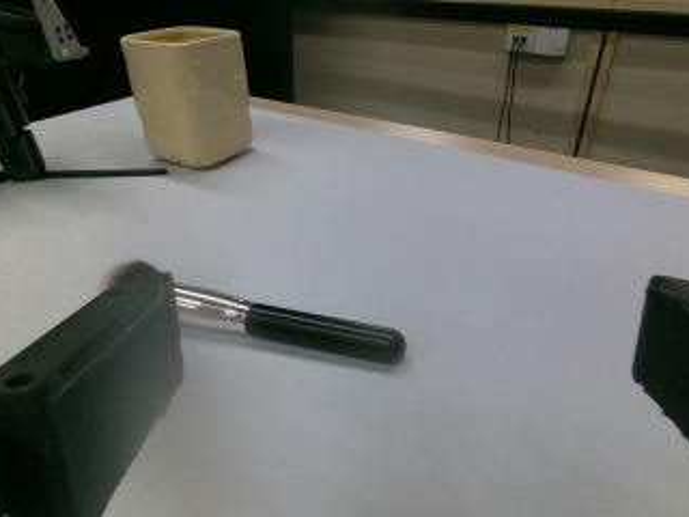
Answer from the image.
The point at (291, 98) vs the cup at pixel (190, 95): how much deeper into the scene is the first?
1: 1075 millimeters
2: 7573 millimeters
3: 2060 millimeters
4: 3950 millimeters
1
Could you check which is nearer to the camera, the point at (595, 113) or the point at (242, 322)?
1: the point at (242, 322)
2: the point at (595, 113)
1
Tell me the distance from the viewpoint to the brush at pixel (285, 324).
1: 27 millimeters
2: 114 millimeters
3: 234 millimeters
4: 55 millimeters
3
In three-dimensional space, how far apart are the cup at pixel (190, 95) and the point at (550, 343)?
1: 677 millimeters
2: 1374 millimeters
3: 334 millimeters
3
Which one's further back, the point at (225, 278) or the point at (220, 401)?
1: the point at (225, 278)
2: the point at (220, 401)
1
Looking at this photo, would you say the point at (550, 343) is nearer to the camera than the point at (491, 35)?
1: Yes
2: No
1
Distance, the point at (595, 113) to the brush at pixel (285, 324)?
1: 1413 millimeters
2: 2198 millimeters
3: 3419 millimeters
1
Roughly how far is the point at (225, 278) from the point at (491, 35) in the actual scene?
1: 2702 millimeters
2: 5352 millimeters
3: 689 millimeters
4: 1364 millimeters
4
